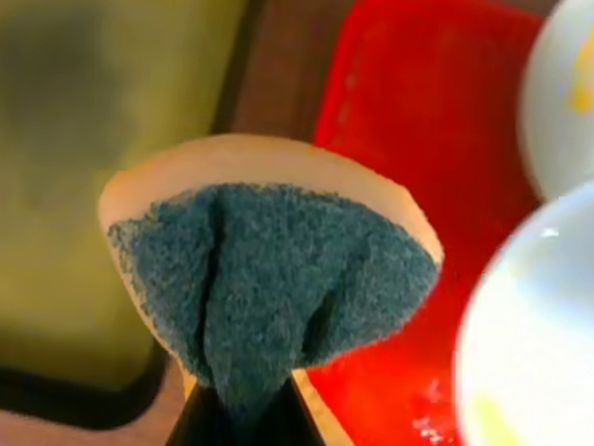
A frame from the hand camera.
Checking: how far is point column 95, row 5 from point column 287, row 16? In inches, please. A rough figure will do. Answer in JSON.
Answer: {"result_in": 4}
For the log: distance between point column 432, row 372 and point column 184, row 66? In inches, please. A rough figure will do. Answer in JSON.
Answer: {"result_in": 8}
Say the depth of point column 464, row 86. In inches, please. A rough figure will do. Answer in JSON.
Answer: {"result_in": 12}
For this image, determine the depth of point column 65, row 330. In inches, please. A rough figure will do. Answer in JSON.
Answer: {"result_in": 10}
